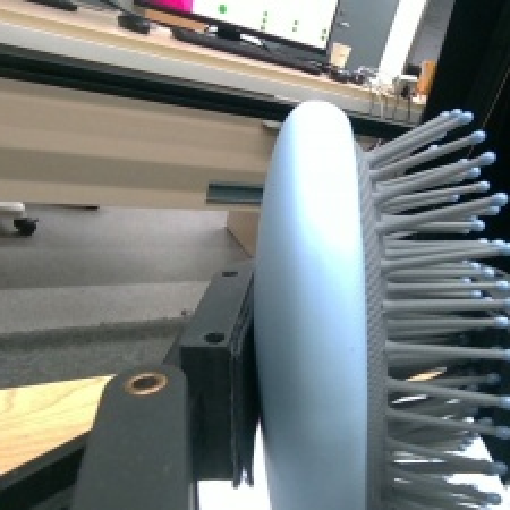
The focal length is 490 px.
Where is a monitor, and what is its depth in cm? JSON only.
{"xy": [293, 23], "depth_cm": 156.9}
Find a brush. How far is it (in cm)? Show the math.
Location: (384, 302)
Opposite edges: (255, 323), (508, 323)
Span in the image = 508 - 255 = 253 px
Physical span ≈ 4.3 cm
Depth = focal length · physical span / span in the image = 490 · 4.3 / 253 = 8.3 cm
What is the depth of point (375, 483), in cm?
7.4
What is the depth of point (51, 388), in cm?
34.5
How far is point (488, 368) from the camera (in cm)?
8.4
